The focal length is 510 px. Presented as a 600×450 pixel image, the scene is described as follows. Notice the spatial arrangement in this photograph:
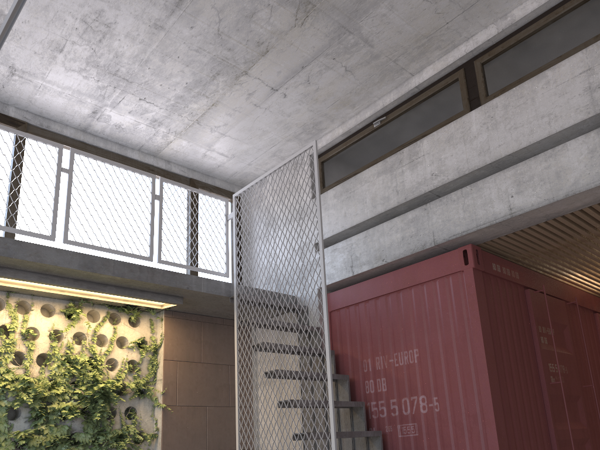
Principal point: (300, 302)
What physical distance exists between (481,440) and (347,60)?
3755 millimetres

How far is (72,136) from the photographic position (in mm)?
5818

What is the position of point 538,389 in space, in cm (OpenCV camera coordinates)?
(229, 84, 494)

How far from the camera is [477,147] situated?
15.1 ft

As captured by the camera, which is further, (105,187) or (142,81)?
(105,187)

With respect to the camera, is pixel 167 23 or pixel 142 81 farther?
pixel 142 81

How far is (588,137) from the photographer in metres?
3.89

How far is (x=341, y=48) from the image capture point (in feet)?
16.0

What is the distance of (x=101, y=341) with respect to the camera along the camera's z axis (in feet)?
18.6

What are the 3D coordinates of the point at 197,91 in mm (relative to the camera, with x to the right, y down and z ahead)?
(-1066, -2202, 5355)

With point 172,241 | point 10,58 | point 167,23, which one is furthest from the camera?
point 172,241

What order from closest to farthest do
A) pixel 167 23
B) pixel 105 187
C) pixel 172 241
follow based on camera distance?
1. pixel 167 23
2. pixel 105 187
3. pixel 172 241

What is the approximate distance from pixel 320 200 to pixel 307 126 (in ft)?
6.06

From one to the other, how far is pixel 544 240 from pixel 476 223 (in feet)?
2.68

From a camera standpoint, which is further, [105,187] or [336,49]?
[105,187]

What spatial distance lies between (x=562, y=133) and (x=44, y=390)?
509 cm

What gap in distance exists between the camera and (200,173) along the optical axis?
693 cm

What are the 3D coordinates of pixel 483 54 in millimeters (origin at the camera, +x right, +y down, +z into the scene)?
(1713, -2322, 4806)

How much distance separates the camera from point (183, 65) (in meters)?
5.00

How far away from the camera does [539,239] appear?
15.9 feet

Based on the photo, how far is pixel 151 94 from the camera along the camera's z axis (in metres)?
5.37

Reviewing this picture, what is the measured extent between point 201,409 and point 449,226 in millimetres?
3373

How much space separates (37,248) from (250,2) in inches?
108
